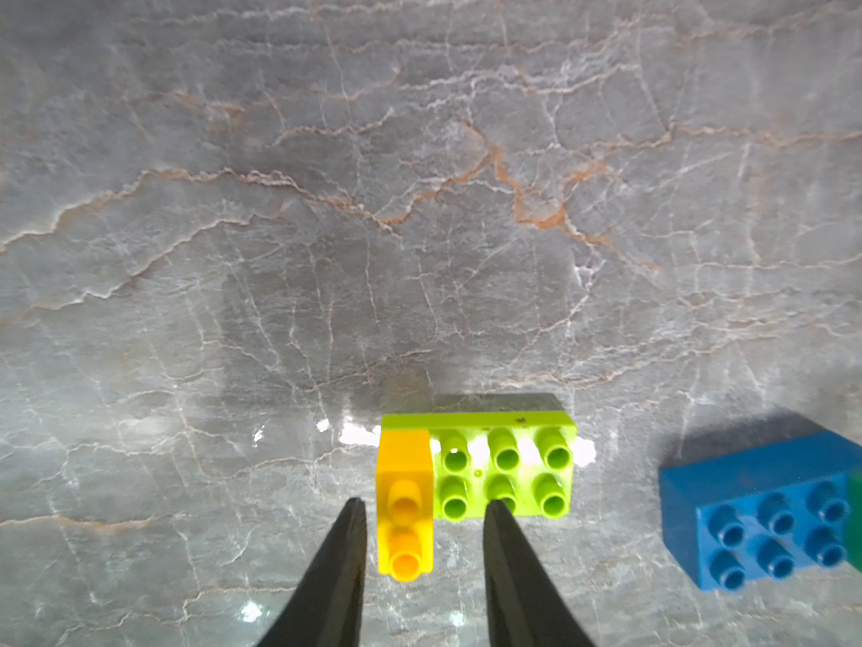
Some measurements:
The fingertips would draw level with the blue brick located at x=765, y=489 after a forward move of 0.02 meters.
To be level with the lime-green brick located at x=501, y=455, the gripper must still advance 0.02 meters.
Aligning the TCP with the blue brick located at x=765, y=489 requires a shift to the right.
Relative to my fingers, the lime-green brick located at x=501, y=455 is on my right.
